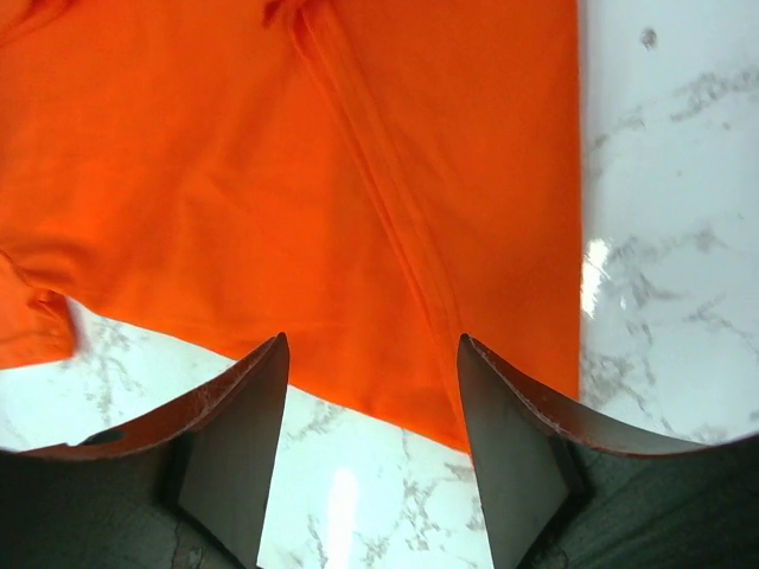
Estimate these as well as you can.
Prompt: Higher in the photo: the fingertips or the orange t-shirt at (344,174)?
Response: The orange t-shirt at (344,174).

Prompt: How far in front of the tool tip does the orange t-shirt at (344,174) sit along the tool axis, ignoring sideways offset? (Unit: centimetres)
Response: 9.8 cm.

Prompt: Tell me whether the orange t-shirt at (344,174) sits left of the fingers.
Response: Yes

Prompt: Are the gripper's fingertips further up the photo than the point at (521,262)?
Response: No.

